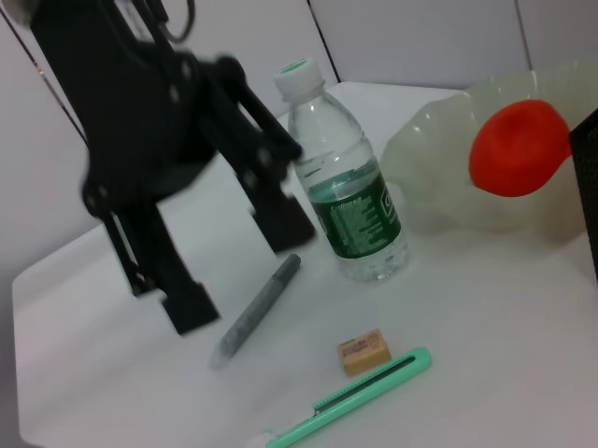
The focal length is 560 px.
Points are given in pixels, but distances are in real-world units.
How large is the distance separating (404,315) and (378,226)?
69mm

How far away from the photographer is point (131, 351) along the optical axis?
51.7 centimetres

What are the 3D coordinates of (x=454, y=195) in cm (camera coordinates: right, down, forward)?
(11.2, -2.2, 42.6)

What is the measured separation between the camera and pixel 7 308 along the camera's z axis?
0.821 metres

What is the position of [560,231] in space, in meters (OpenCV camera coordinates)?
(0.185, 0.005, 0.415)

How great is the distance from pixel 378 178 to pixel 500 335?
141mm

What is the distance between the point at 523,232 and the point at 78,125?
631 millimetres

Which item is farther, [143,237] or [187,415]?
[187,415]

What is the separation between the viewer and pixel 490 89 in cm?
54.7

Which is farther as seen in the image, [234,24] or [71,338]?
[234,24]

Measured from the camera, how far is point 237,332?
0.456 m

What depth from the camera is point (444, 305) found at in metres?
0.400

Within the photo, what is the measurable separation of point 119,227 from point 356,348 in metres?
0.175

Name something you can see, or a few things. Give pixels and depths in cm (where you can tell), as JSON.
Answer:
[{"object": "green art knife", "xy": [360, 397], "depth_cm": 35.2}, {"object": "grey glue stick", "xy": [257, 309], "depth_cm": 47.3}, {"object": "tan eraser", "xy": [364, 351], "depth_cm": 37.4}, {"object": "bottle", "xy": [348, 200], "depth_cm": 41.3}, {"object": "orange", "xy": [519, 150], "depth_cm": 43.9}, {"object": "clear fruit plate", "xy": [439, 168]}]

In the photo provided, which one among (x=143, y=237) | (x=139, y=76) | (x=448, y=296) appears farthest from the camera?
(x=448, y=296)

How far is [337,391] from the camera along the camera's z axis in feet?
1.192

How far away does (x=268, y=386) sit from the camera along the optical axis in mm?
403

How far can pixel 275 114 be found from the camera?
93.4 cm
